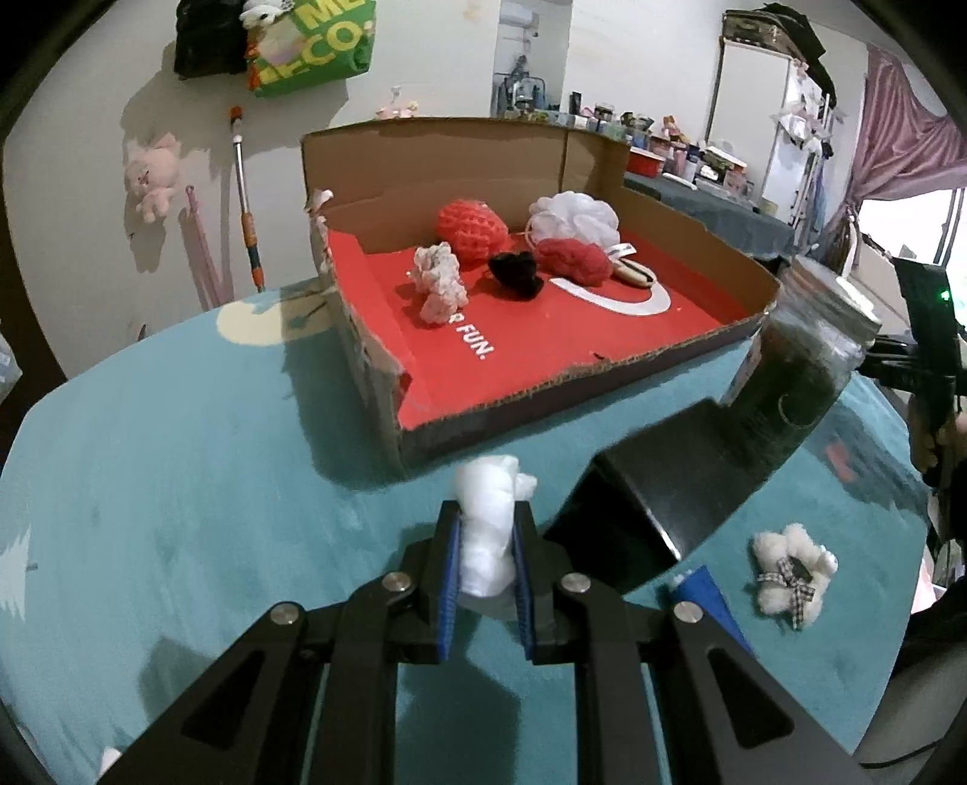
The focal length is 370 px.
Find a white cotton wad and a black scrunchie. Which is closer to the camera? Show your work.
White cotton wad: at (490, 514), depth ≈ 10.6 cm
Black scrunchie: at (514, 275), depth ≈ 26.3 cm
Comparison: 10.6 < 26.3
Closer: white cotton wad
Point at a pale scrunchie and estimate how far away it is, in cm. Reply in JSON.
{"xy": [439, 284], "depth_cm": 22.4}
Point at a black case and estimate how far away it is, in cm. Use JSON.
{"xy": [659, 496], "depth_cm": 9.4}
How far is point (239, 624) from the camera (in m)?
0.110
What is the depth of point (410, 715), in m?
0.098
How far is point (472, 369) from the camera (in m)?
0.217
